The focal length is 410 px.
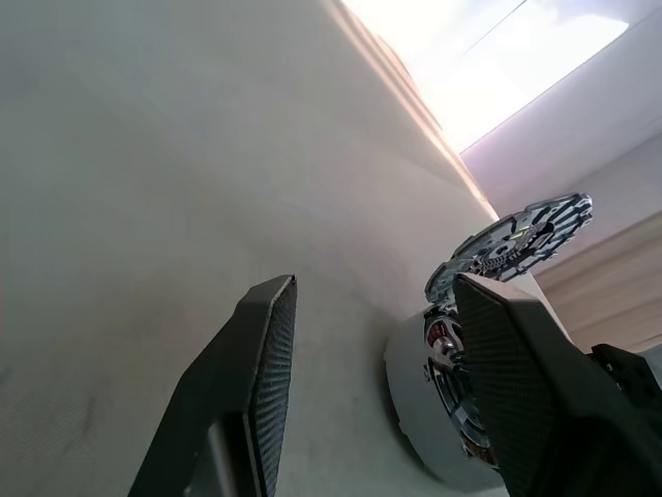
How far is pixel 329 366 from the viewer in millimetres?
184

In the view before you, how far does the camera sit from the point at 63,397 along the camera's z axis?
96mm

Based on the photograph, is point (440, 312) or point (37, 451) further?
point (440, 312)

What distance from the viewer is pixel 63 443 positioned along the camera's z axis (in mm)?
92

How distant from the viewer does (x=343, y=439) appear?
0.168m

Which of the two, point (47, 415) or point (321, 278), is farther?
point (321, 278)

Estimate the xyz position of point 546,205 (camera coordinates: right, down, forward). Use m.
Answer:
(0.096, -0.021, 0.181)

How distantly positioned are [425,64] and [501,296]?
90.6cm

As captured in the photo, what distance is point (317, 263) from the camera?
21.7 centimetres

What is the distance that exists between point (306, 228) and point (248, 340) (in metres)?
0.159

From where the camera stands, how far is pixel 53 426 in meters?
0.092

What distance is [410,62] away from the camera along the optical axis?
854 millimetres

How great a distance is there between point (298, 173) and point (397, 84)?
0.553 meters

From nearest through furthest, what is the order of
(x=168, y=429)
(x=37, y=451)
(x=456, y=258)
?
(x=168, y=429) → (x=37, y=451) → (x=456, y=258)

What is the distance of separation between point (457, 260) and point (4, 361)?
166 millimetres

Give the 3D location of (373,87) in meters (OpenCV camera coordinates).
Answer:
(0.057, -0.229, 0.565)

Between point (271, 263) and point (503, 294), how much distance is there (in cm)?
12.2

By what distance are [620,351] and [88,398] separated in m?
0.233

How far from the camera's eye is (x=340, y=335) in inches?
7.91

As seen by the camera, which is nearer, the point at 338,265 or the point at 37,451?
the point at 37,451

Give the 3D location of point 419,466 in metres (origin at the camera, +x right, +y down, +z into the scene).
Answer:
(0.042, 0.103, 0.195)

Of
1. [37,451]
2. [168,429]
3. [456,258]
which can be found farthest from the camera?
[456,258]

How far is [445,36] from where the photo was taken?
83.8cm
